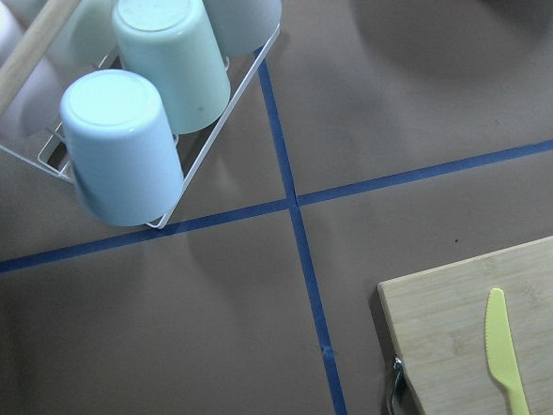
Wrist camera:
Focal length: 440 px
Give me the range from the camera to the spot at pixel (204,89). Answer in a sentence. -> The camera is separated from the spot at pixel (204,89) by 30.9 cm.
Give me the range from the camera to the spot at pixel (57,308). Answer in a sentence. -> The camera is separated from the spot at pixel (57,308) by 38.0 cm.
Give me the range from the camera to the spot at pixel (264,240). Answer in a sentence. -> The camera is separated from the spot at pixel (264,240) by 39.1 cm.
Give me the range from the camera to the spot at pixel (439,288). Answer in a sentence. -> The camera is separated from the spot at pixel (439,288) by 36.8 cm.
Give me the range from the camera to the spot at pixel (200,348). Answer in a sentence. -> The camera is separated from the spot at pixel (200,348) by 37.3 cm.
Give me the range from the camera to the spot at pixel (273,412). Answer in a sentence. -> The camera is separated from the spot at pixel (273,412) by 36.3 cm.
